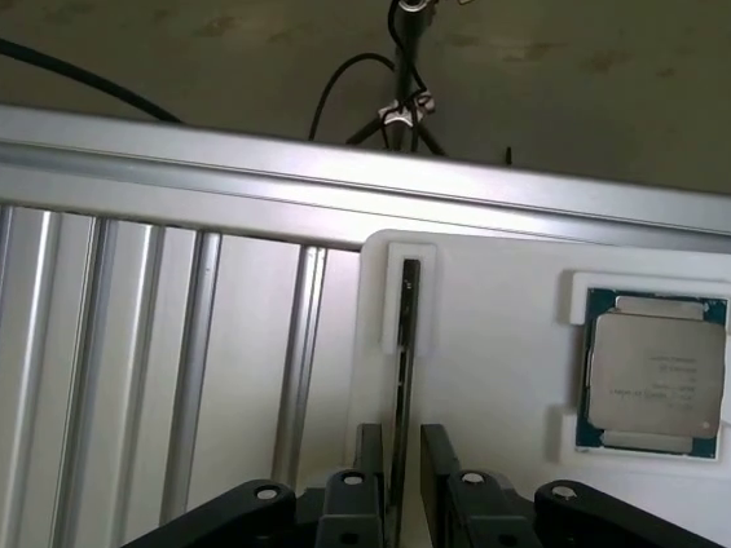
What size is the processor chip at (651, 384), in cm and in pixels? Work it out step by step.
True size ≈ 5.1 cm
Edges: (646, 450), (659, 296)
Size in pixels = √((659 − 646)² + (450 − 296)²) = 155 px
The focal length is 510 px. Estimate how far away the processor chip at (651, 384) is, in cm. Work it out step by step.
Distance from the camera = focal length × true size ÷ size in pixels = 510 × 5.1 ÷ 155 = 16.8 cm
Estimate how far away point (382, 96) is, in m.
1.056
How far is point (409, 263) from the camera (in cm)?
16.1
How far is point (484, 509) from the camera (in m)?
0.089
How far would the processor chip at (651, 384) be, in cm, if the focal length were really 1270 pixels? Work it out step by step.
Distance from the camera = focal length × true size ÷ size in pixels = 1270 × 5.1 ÷ 155 = 41.8 cm
